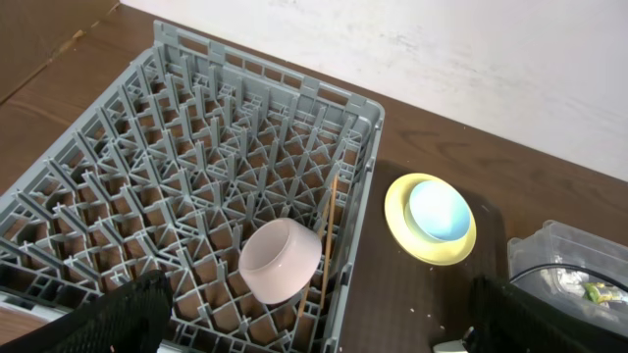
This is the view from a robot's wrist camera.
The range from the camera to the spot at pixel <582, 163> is 0.778 metres.
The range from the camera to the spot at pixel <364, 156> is 0.601 metres.
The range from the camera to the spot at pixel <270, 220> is 0.536 metres.
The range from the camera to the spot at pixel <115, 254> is 0.463 metres.
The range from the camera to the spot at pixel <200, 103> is 0.616 metres.
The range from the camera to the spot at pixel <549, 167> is 0.761 metres.
